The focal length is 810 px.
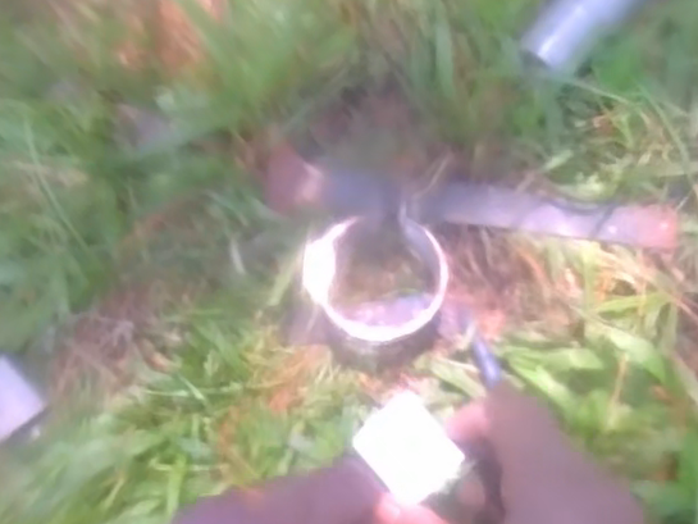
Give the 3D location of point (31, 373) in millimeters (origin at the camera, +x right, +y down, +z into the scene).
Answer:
(-198, 70, 513)

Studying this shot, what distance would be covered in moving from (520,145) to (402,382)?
0.176 m

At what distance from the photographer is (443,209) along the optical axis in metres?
0.544

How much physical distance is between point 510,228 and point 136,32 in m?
0.282

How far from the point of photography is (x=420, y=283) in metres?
0.534

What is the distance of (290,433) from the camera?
1.651 ft

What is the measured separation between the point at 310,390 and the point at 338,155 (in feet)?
0.515

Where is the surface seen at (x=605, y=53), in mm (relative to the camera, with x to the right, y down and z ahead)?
(174, -141, 543)

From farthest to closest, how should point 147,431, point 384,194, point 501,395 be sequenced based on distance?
point 384,194 → point 147,431 → point 501,395

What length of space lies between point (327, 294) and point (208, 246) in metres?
0.084

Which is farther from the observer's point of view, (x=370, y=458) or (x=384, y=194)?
(x=384, y=194)

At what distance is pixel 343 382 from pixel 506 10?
272 mm

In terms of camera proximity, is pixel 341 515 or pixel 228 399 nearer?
pixel 341 515

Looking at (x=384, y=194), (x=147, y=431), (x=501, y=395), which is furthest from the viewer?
(x=384, y=194)

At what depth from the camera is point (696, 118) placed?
53.1 centimetres

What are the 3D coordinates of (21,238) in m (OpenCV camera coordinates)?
(-0.203, -0.014, 0.509)

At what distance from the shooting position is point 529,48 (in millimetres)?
533

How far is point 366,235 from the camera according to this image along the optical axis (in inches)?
21.40

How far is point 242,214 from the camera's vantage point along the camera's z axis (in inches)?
21.19

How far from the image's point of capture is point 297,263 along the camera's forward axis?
54.1cm

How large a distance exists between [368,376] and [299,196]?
129mm

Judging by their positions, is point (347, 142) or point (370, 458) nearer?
point (370, 458)

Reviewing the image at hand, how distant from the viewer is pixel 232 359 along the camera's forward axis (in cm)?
51.2
